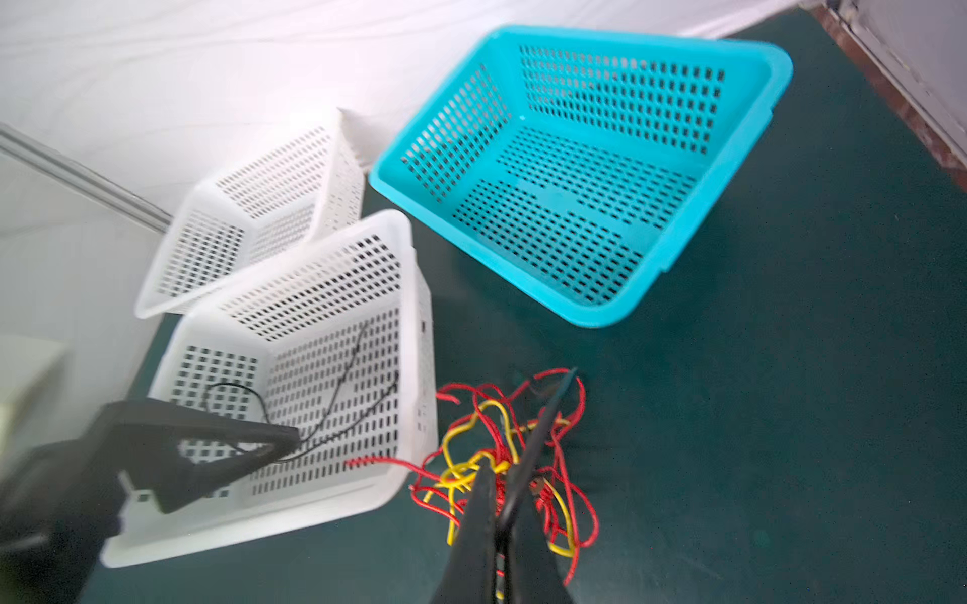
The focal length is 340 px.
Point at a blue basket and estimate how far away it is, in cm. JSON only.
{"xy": [569, 156], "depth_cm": 45.0}
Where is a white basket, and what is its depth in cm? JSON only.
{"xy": [270, 334], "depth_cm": 47.7}
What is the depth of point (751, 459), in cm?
25.2
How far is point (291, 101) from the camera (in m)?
0.528
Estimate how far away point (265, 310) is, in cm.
45.1
